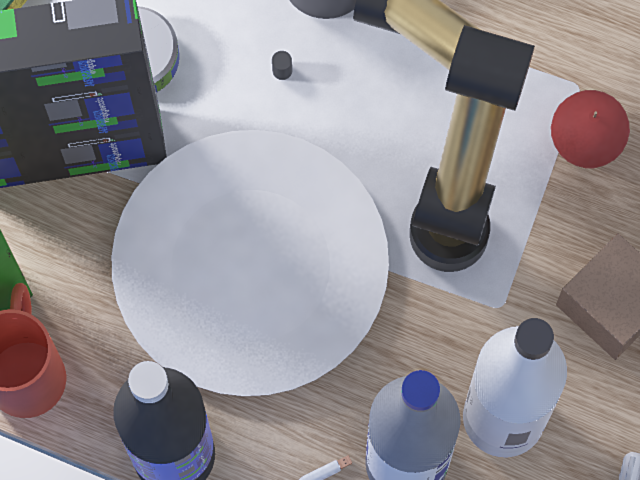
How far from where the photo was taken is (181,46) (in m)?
2.062

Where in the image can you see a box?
(607,297)

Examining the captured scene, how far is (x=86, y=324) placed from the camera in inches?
78.00

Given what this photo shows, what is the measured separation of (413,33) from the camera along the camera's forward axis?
183.3cm

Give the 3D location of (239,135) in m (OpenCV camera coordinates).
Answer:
(-0.077, -0.100, 2.015)

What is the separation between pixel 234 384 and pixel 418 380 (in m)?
0.329

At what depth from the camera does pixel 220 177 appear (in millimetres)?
2013

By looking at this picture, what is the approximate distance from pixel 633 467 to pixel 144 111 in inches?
21.52

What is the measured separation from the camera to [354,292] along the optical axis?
6.484 feet

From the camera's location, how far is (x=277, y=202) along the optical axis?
201.1 centimetres

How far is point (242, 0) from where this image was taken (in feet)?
6.811

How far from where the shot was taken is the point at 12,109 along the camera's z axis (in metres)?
1.832

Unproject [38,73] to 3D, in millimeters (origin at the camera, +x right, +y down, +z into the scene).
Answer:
(-235, -139, 1764)

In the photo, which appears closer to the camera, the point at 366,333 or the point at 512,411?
the point at 512,411

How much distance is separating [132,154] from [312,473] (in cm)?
34.4

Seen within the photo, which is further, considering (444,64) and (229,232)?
(229,232)

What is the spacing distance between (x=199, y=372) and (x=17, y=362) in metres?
0.171

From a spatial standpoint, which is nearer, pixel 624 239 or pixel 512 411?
pixel 512 411
